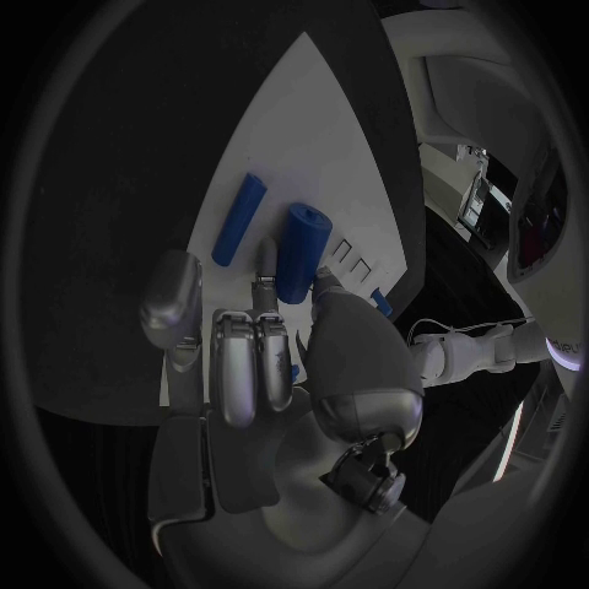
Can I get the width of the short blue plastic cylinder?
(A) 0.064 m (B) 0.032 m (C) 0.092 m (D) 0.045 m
(B) 0.032 m
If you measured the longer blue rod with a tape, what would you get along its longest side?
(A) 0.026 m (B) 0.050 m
(B) 0.050 m
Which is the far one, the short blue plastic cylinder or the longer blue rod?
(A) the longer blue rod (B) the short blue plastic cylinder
(B) the short blue plastic cylinder
